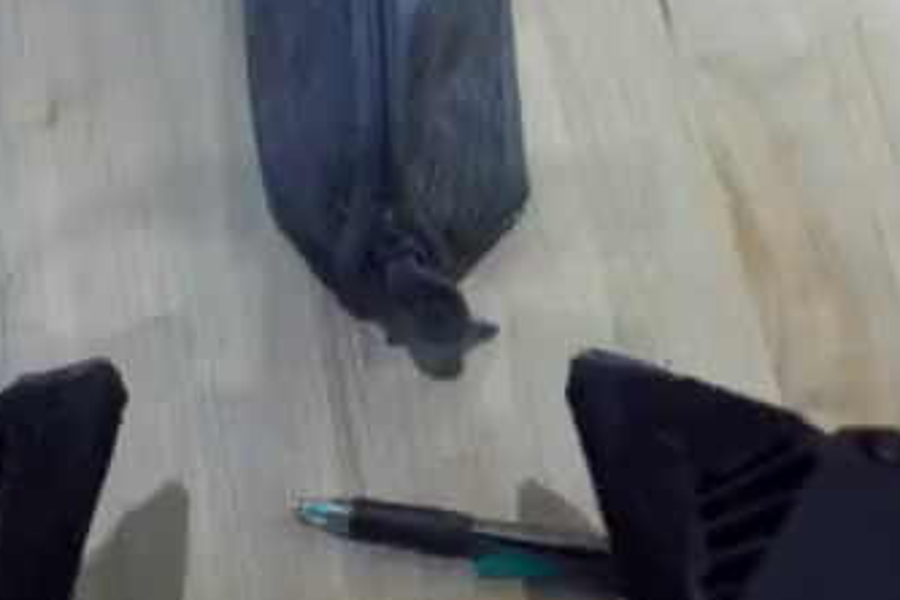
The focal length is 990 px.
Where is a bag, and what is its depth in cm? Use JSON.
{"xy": [377, 1], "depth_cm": 23.8}
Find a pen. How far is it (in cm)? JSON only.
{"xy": [517, 552], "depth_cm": 27.7}
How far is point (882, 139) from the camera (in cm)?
32.9
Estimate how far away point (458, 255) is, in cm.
28.7
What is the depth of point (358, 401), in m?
0.296
